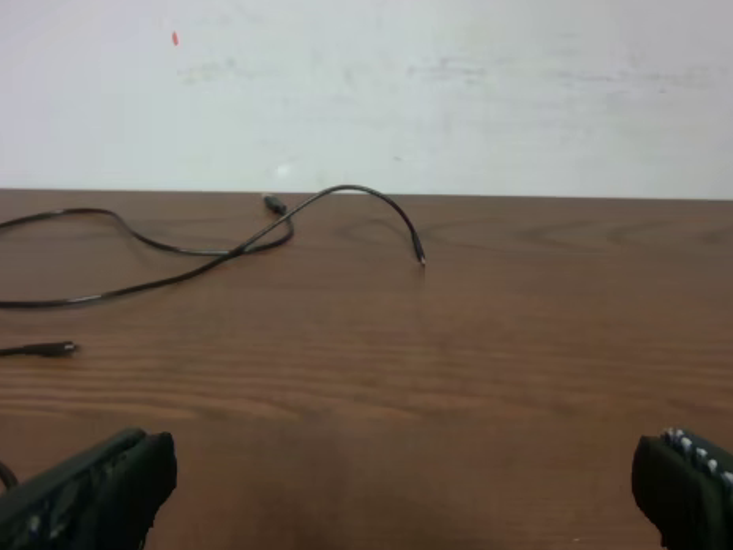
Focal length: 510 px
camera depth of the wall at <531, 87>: 0.55 m
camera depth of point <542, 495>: 0.27 m
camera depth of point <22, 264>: 0.48 m
